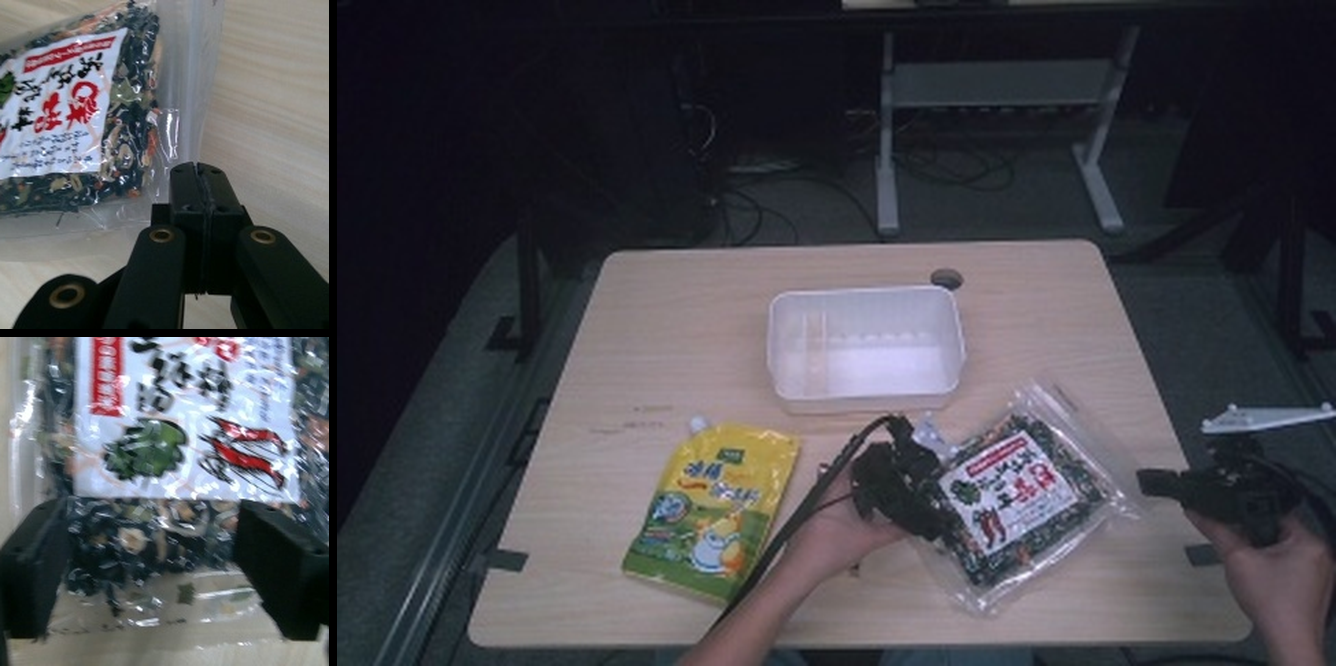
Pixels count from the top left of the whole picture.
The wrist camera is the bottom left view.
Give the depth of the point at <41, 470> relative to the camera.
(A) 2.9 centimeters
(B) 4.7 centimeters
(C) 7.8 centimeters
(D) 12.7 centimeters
D

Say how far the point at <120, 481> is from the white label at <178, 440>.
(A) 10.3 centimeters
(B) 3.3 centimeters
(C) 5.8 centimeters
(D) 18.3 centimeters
B

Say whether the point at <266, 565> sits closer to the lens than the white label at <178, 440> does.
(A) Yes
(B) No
A

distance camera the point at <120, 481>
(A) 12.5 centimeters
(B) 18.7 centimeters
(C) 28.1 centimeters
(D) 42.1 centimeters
A

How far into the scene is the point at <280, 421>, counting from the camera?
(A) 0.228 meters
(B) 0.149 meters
B

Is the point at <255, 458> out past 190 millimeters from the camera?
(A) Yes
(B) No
B

